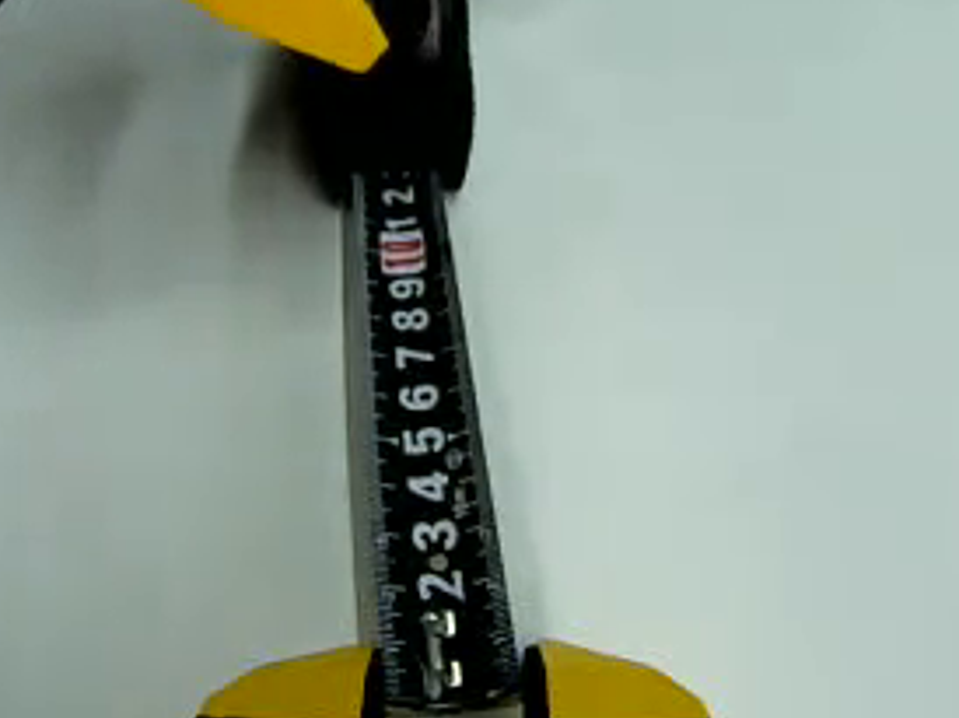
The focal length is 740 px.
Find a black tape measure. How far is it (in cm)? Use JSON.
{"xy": [435, 604], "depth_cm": 11.3}
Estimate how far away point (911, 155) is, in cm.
21.7
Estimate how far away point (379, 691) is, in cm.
9.3
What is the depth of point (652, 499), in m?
0.148
